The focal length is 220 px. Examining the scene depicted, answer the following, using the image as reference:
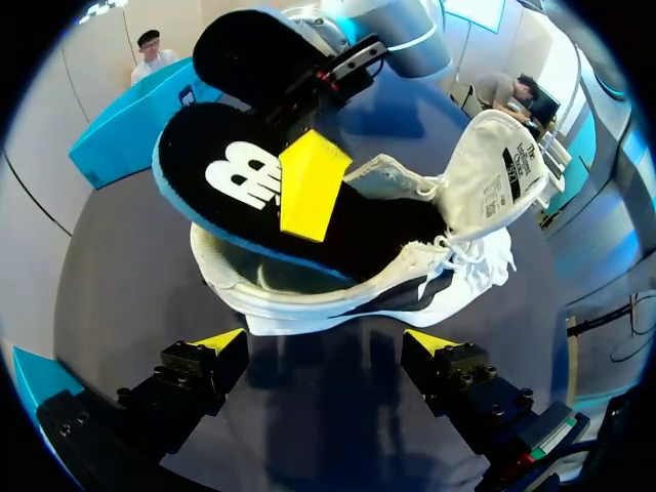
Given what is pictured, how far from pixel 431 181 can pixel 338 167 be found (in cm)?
7.8

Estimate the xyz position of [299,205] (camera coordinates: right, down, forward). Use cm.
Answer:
(-1.0, -1.7, 7.9)

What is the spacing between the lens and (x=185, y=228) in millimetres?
229

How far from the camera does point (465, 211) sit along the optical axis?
113mm

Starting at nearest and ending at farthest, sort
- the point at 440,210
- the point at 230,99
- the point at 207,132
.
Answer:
1. the point at 207,132
2. the point at 440,210
3. the point at 230,99

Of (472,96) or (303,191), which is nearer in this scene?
(303,191)

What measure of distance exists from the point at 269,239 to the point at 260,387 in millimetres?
156

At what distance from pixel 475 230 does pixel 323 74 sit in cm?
12.2

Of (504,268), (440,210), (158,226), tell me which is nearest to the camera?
(440,210)

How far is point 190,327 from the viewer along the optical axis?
0.178m

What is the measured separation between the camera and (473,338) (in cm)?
17.8

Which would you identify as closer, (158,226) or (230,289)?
(230,289)

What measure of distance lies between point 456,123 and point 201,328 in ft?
1.958

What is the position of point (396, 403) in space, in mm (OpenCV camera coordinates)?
(63, 138, 154)

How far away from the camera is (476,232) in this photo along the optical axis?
9.7cm

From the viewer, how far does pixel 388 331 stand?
184 millimetres

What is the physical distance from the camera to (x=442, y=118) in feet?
1.225

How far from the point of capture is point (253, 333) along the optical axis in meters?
0.176

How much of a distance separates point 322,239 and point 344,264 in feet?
0.061

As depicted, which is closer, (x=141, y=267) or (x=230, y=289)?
(x=230, y=289)

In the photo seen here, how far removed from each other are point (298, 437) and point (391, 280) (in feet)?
0.540

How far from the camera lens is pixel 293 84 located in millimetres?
99

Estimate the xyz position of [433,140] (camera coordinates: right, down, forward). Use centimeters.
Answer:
(19.3, -19.9, 32.1)
